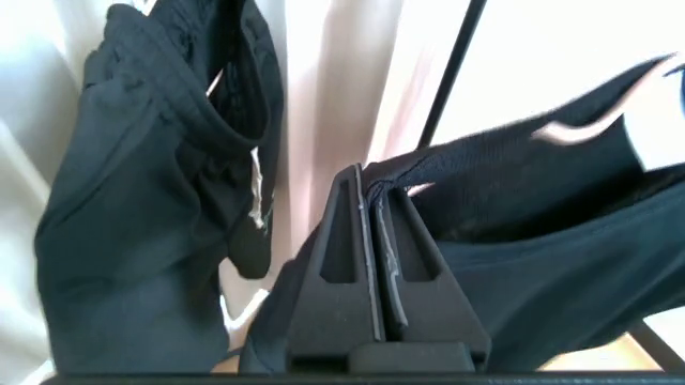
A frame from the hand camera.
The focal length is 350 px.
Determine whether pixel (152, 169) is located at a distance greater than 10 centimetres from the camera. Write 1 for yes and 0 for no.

1

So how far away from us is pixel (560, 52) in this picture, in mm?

747 millimetres

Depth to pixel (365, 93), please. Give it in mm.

687 millimetres

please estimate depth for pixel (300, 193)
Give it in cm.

87.0 centimetres

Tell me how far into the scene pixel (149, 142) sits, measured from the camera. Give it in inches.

10.3 inches

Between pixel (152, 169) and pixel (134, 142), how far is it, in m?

0.030 metres

